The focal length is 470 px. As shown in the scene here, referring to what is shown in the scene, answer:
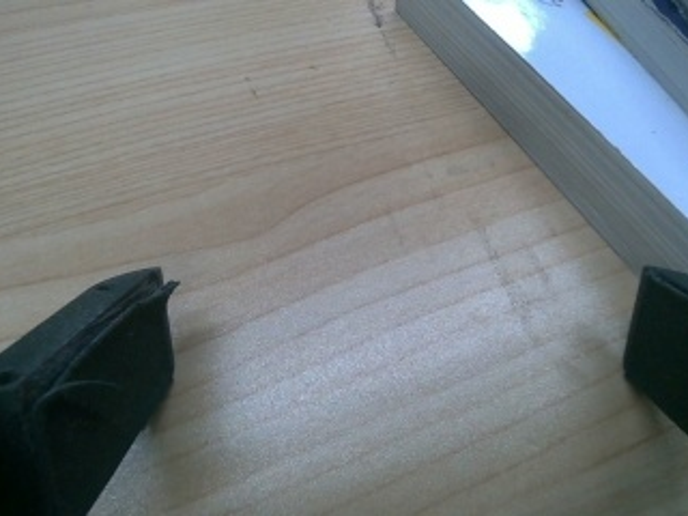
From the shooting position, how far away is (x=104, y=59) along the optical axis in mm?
139

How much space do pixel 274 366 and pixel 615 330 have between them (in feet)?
0.242

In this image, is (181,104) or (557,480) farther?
(181,104)

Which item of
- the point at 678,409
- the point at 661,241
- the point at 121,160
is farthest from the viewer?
the point at 121,160

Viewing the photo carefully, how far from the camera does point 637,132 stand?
0.098 m

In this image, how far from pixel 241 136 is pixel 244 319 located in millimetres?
51

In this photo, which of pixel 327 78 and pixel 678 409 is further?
pixel 327 78

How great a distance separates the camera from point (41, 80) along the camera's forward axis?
13.6 centimetres

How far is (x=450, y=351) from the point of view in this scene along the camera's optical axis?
0.324 feet

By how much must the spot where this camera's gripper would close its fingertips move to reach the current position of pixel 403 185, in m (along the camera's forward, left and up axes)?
(0.004, -0.004, 0.026)

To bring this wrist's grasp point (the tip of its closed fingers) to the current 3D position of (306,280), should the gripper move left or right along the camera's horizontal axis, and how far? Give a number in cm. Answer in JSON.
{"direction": "left", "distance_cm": 1.9}

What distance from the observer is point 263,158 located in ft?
0.400

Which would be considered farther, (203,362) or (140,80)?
(140,80)

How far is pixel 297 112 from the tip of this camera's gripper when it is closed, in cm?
5.5

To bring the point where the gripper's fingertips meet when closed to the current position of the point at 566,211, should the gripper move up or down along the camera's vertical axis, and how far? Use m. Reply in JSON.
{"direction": "up", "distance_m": 0.019}

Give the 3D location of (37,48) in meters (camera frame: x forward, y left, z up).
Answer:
(0.141, 0.093, 0.064)

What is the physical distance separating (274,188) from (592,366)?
0.272ft

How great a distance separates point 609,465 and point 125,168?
0.129 m

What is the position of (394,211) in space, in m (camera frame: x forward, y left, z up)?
(0.114, -0.012, 0.011)

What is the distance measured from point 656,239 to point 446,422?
5.8 centimetres

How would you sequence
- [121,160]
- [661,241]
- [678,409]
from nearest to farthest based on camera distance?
1. [678,409]
2. [661,241]
3. [121,160]

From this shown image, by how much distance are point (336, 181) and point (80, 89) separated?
0.081 meters

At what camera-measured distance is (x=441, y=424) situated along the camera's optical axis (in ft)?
0.304

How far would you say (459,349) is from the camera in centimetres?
9.9

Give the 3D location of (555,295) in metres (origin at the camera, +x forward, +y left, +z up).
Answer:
(0.104, -0.047, -0.008)

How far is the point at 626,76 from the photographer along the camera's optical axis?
105 mm

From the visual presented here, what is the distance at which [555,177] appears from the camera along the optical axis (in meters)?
0.115
